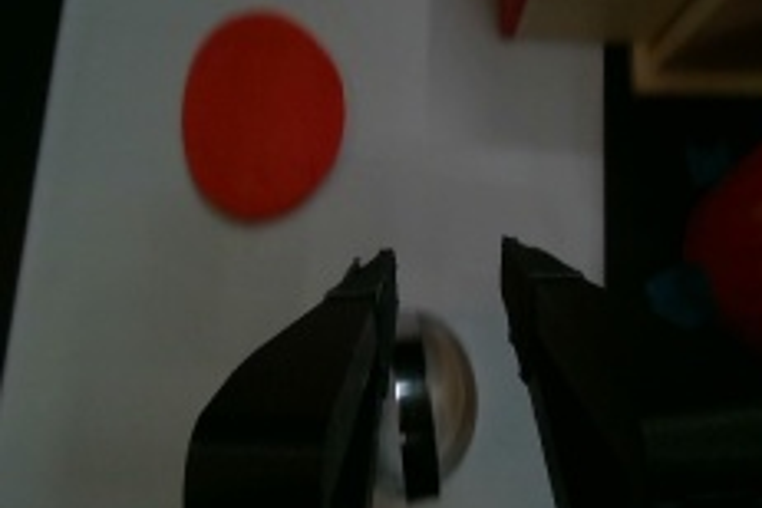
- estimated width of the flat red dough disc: 80 millimeters
